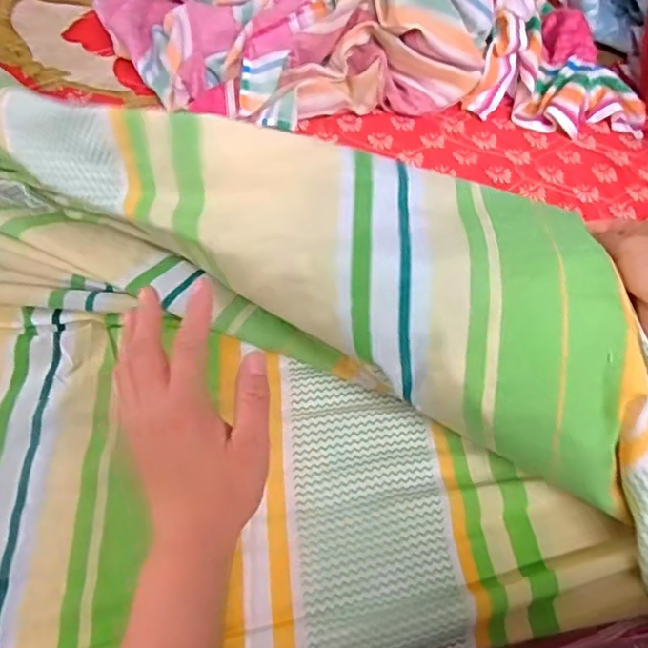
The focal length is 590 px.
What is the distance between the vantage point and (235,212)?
1.345 ft

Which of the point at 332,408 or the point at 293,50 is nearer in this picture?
the point at 332,408

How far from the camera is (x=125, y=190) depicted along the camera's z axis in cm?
43.9

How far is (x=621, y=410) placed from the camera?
14.67 inches

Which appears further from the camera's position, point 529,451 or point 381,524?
point 381,524

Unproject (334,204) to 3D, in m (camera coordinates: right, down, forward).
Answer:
(0.007, -0.080, 0.399)

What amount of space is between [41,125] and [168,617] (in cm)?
35.2

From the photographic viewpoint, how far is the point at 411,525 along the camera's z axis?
1.494 feet

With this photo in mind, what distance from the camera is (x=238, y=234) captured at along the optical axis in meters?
0.407

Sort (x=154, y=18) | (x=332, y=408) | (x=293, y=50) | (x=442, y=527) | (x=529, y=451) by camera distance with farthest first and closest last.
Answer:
(x=154, y=18) > (x=293, y=50) > (x=332, y=408) > (x=442, y=527) > (x=529, y=451)

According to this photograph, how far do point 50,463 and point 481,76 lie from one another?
633 millimetres

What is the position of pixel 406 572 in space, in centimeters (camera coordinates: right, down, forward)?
(6.2, 18.5, 43.9)

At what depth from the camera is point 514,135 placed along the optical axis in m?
0.720

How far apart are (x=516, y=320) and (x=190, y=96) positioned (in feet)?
1.703

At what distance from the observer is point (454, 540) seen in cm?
44.8

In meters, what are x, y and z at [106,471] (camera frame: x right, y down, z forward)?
(-0.169, 0.115, 0.473)

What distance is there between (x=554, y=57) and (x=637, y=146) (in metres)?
0.154

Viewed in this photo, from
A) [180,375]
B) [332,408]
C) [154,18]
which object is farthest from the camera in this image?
[154,18]

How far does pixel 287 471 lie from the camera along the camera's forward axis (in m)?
0.480

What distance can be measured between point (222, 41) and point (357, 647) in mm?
665

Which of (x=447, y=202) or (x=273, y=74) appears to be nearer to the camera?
(x=447, y=202)

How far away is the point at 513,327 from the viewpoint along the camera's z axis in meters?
0.380

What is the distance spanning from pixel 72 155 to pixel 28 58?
0.443 meters
